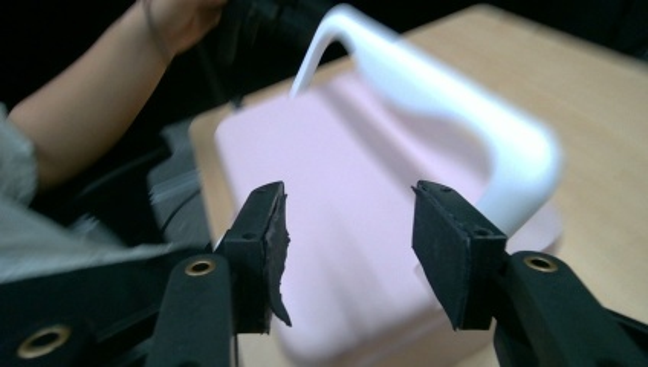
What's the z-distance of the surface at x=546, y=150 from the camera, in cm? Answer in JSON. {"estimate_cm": 12.0}
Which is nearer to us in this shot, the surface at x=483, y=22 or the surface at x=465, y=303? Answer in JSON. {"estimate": "surface at x=465, y=303"}
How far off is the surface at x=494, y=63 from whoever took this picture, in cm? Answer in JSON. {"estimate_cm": 52.4}
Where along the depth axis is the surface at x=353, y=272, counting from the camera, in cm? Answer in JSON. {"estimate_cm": 17.8}
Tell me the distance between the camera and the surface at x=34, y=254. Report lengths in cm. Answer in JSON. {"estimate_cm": 29.9}
